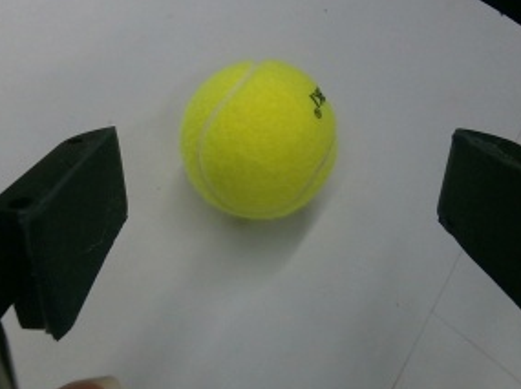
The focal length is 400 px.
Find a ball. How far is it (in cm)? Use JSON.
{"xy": [260, 139], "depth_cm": 14.0}
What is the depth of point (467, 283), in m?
0.196
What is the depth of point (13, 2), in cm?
22.4
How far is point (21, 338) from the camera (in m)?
0.148
